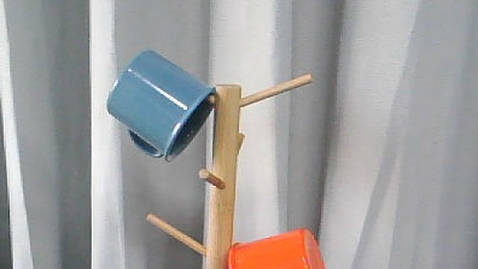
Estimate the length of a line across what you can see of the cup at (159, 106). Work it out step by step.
Actual size ≈ 7.9 cm
Opposite edges: (117, 80), (197, 131)
Size in the image = √((197 - 117)² + (131 - 80)²) = 95 px
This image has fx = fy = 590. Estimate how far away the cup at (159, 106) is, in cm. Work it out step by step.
Depth = focal length × actual size / size in the image = 590 × 7.9 / 95 = 49.1 cm
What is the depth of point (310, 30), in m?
0.61
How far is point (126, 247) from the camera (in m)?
0.70
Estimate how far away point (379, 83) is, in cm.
58.2
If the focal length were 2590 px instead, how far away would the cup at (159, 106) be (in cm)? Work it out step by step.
Depth = focal length × actual size / size in the image = 2590 × 7.9 / 95 = 215.4 cm
